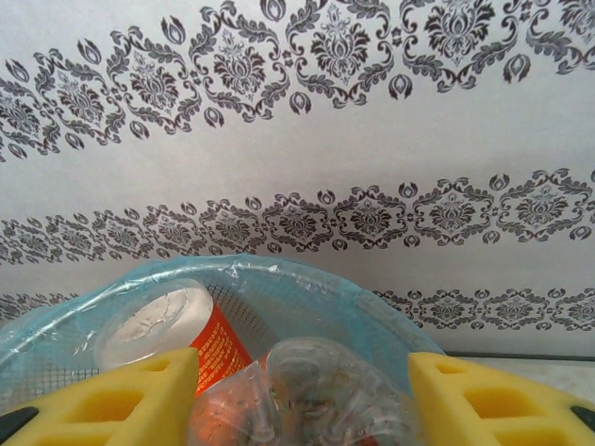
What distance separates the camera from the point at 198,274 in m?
0.191

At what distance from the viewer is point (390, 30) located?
190 mm

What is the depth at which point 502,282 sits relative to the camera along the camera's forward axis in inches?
12.57

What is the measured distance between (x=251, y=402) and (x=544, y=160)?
22.3 cm

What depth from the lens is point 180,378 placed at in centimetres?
8.3

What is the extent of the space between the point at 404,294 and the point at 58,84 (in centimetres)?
32.6

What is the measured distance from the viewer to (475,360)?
397 millimetres

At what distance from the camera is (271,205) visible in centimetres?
29.7

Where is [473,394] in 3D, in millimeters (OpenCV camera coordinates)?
(33, 32, 68)

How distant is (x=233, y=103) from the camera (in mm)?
236

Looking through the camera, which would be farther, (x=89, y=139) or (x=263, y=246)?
(x=263, y=246)

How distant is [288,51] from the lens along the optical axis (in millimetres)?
207

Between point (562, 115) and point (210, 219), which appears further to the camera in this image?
point (210, 219)

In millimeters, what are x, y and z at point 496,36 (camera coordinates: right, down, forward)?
(99, -93, 184)

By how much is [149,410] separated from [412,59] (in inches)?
7.90

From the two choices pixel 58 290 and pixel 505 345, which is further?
pixel 58 290

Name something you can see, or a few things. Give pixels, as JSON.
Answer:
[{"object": "clear bottle", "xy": [317, 418]}]

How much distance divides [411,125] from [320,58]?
0.225 ft
